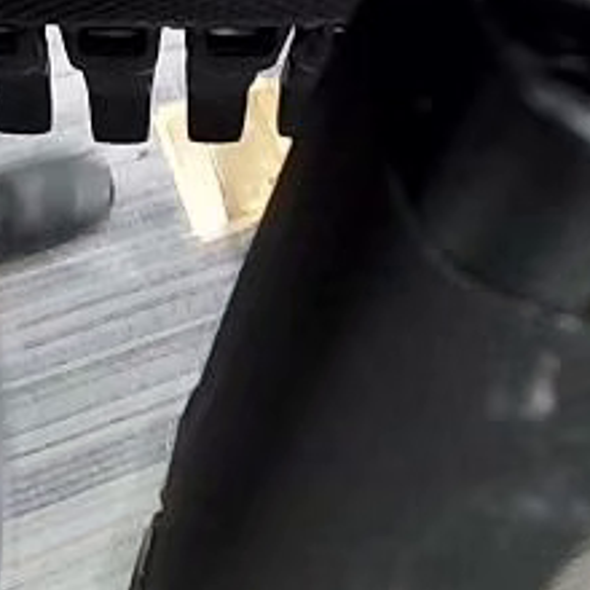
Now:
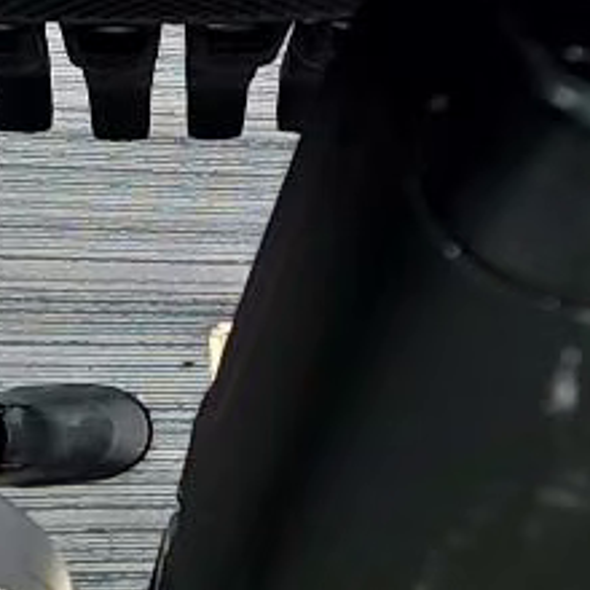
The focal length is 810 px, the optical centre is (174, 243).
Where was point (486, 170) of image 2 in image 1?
on the gripper
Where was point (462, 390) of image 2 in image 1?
on the gripper
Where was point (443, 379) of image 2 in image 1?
on the gripper
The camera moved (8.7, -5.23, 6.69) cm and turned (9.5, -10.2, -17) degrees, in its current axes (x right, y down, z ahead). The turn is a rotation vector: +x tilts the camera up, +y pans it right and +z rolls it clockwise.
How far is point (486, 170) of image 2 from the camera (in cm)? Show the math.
Same point in image 1: it moves with the camera, so can't triangulate
Depth by eye ~ 4.1 cm
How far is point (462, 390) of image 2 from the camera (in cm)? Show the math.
Same point in image 1: it moves with the camera, so can't triangulate
Depth by eye ~ 4.4 cm
